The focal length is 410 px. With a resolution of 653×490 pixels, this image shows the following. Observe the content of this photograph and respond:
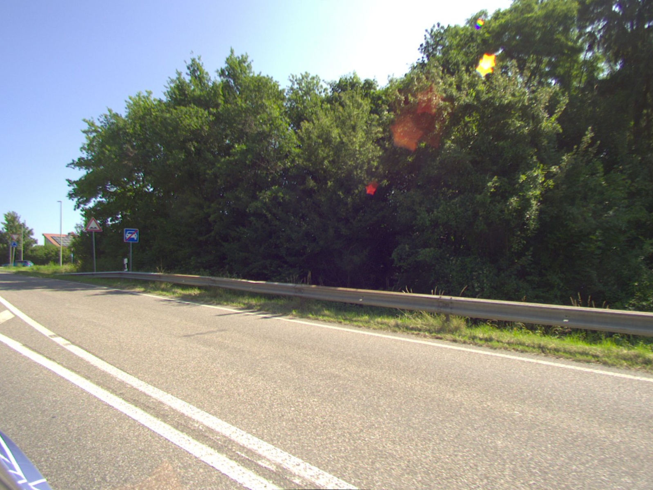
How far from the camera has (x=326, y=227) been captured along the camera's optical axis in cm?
1568

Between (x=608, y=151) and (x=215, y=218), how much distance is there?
1742cm

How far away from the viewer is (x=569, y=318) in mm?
6229

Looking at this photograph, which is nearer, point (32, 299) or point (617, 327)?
point (617, 327)

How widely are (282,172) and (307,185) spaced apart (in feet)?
11.6

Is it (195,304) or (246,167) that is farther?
(246,167)

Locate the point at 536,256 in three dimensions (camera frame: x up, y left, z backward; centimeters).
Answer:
(-36, -682, -1323)

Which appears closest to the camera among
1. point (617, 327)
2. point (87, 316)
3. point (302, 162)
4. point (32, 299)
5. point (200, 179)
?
point (617, 327)

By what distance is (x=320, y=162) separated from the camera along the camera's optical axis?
1623 cm

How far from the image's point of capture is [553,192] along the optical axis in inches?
475

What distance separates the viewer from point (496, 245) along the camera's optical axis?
16429 millimetres

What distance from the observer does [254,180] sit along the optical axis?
65.8ft

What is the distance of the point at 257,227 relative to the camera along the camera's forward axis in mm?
17466

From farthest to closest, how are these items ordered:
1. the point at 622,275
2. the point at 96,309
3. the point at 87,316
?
the point at 622,275 > the point at 96,309 > the point at 87,316

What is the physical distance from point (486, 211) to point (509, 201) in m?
0.79

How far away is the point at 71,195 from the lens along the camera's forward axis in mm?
30585

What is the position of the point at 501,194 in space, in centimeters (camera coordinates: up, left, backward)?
(147, -531, -1233)

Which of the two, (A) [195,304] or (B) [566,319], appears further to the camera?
(A) [195,304]

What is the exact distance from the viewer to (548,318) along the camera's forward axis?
6343 mm

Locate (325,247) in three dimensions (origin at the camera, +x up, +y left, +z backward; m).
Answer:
(-0.10, 0.03, -15.51)

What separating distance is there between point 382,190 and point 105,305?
1060 centimetres

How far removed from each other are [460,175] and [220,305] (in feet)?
27.4

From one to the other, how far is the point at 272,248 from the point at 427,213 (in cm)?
758
